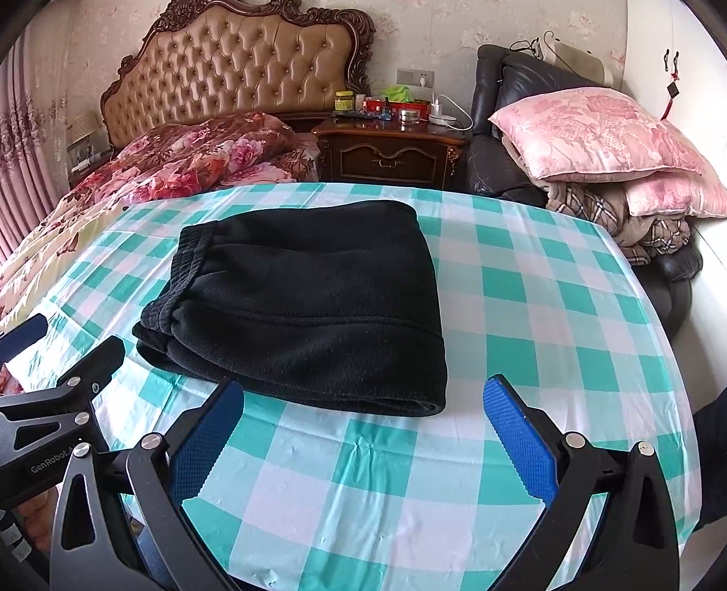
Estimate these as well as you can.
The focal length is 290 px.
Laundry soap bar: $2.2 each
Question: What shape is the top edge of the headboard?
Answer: Curved, like a scrolled arch

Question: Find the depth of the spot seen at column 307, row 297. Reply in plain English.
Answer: Close to 8.9 in.

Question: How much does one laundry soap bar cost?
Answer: $2.2

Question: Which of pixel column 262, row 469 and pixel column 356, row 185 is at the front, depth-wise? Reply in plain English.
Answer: Pixel column 262, row 469, it seems.

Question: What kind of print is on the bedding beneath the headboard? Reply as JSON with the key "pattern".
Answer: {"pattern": "floral"}

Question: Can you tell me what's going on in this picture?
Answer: Black robotic grippers with blue pads are held over a checked cloth with a folded black garment on it, in a bedroom with a bed, a wooden nightstand and a dark leather seat piled with pink pillows.

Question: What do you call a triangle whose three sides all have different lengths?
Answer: A scalene triangle

